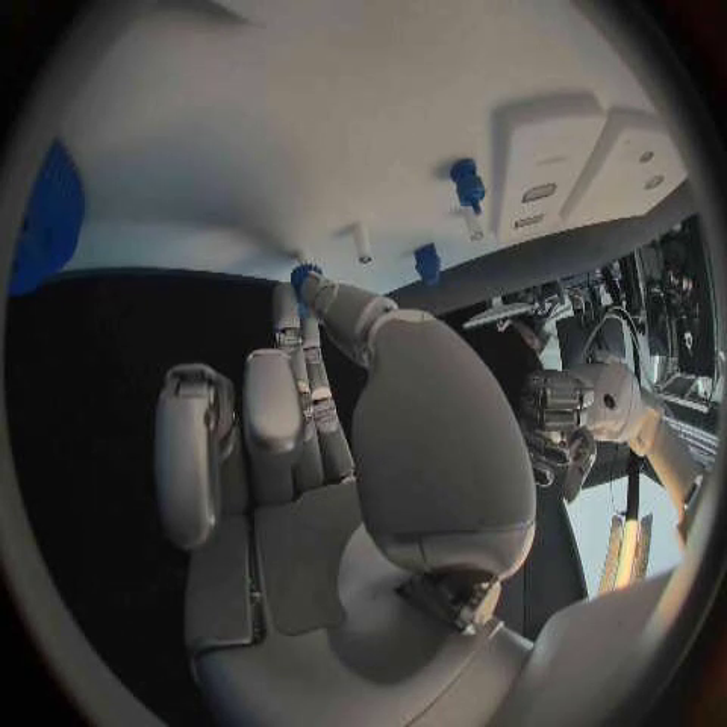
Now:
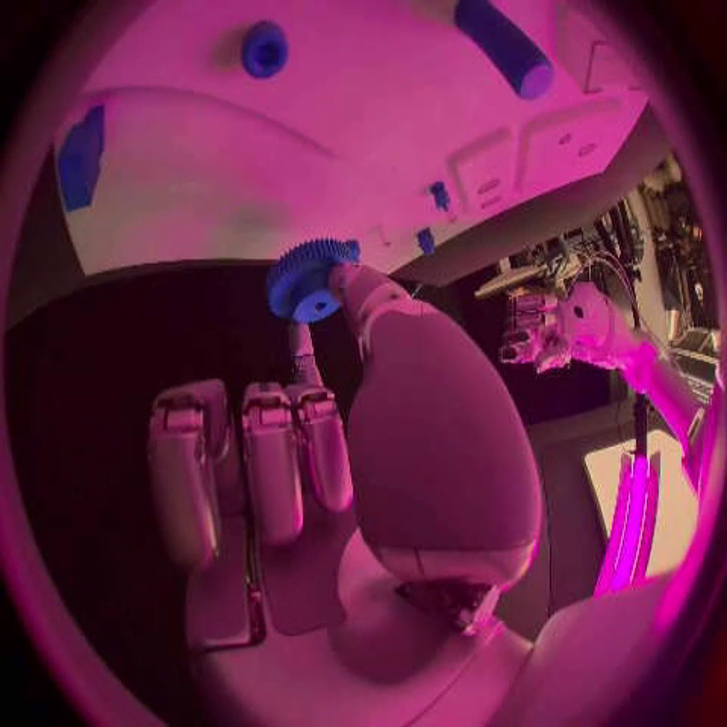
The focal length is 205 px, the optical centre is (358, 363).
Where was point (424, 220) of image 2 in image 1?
[433, 229]
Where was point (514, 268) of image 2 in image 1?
[505, 304]
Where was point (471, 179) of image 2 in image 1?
[524, 168]
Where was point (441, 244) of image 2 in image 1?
[447, 270]
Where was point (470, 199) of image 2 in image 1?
[506, 207]
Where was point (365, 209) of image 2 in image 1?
[325, 186]
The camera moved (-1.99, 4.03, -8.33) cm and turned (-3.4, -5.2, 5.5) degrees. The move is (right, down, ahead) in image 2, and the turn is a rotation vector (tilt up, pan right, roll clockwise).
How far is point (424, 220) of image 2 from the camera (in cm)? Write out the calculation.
Match in image 1: (433, 229)
Lens distortion: too large to triangulate
Depth by eye ≈ 20.6 cm
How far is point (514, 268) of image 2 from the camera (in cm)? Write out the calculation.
Match in image 1: (505, 304)
Lens distortion: too large to triangulate
Depth by eye ≈ 123.7 cm
